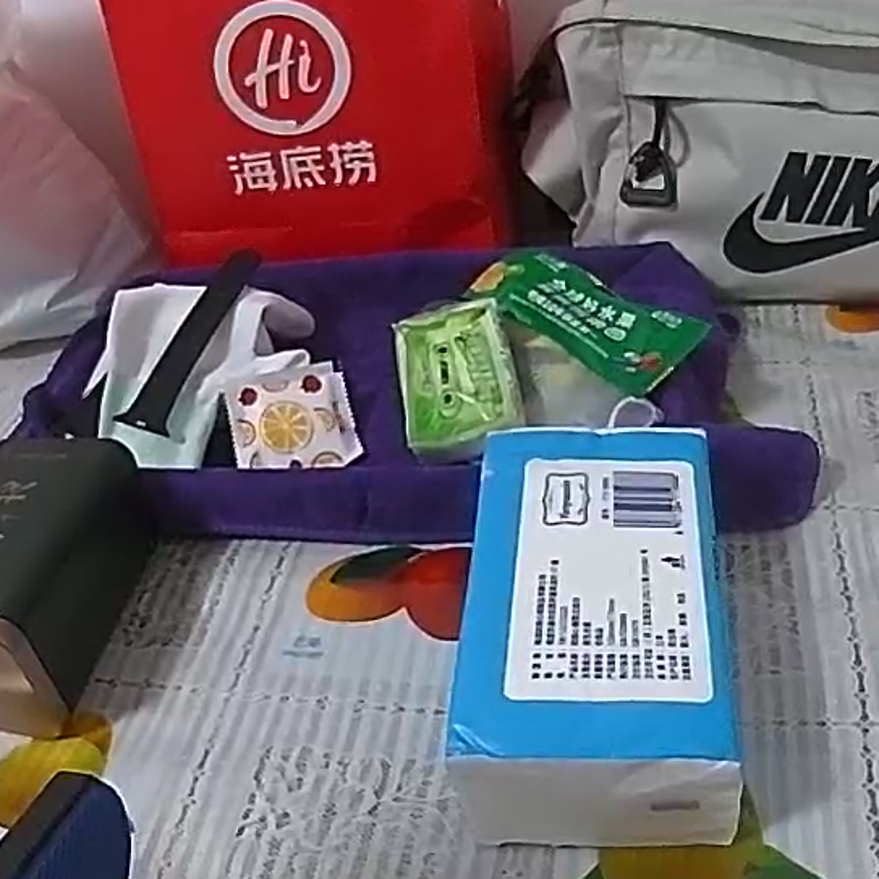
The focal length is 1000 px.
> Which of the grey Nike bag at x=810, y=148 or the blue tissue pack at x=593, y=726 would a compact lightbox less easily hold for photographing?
the grey Nike bag
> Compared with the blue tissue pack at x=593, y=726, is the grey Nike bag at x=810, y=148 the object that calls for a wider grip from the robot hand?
yes
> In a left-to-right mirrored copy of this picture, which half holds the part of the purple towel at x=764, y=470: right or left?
left
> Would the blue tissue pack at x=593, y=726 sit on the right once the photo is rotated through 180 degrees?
no
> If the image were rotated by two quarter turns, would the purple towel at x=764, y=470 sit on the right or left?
left
